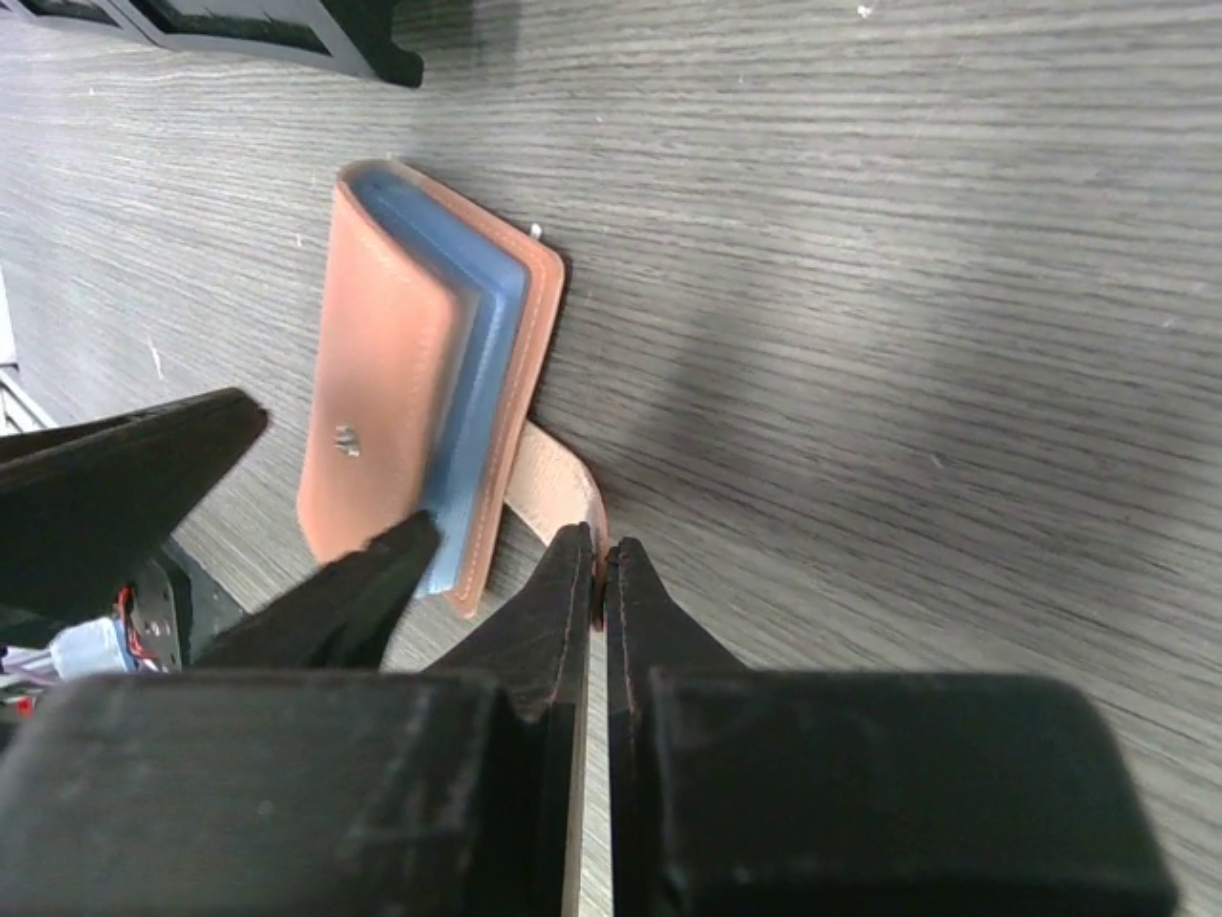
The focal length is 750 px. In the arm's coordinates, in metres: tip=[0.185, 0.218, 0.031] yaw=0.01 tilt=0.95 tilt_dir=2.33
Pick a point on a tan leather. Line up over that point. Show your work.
Tan leather: at (392, 319)
Where the gripper would land: (658, 527)
Gap right in the image ≈ -0.048 m
Gap up in the image ≈ 0.043 m
Image right, in the arm's axes = (cos(yaw), sin(yaw)) = (cos(0.01), sin(0.01)) = (1.000, 0.010)
Image up, in the arm's axes = (-sin(yaw), cos(yaw)) = (-0.010, 1.000)
Move = gap right * image right + gap up * image up = -0.048 * (1.000, 0.010) + 0.043 * (-0.010, 1.000) = (-0.048, 0.043) m
Goal = tip + move = (0.185, 0.218) + (-0.048, 0.043) = (0.137, 0.261) m
Length of the move = sqrt((-0.048)^2 + 0.043^2) = 0.064 m
Lined up already (within 0.02 m)? 0.064 >= 0.02, so no
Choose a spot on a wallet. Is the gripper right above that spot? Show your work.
Wallet: at (440, 295)
Where the gripper would land: (658, 527)
Gap right in the image ≈ -0.032 m
Gap up in the image ≈ 0.048 m
Image right, in the arm's axes = (cos(yaw), sin(yaw)) = (cos(0.01), sin(0.01)) = (1.000, 0.010)
Image up, in the arm's axes = (-sin(yaw), cos(yaw)) = (-0.010, 1.000)
Move = gap right * image right + gap up * image up = -0.032 * (1.000, 0.010) + 0.048 * (-0.010, 1.000) = (-0.032, 0.048) m
Goal = tip + move = (0.185, 0.218) + (-0.032, 0.048) = (0.153, 0.266) m
Length of the move = sqrt((-0.032)^2 + 0.048^2) = 0.058 m
Lined up (within 0.02 m)? 0.058 >= 0.02, so no
